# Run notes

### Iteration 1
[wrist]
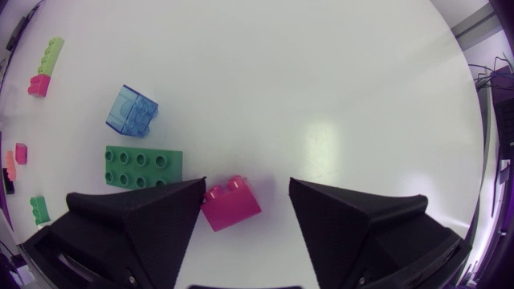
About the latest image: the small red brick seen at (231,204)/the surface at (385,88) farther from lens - The surface at (385,88).

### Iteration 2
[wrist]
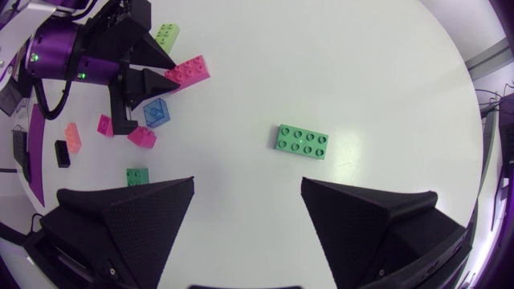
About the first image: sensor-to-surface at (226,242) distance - 4.9 inches.
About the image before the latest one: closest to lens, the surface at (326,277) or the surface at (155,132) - The surface at (326,277).
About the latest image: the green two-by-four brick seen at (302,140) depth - 8.5 inches.
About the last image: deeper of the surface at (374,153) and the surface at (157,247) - The surface at (374,153).
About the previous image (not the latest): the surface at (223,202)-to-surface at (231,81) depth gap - 1.1 inches.
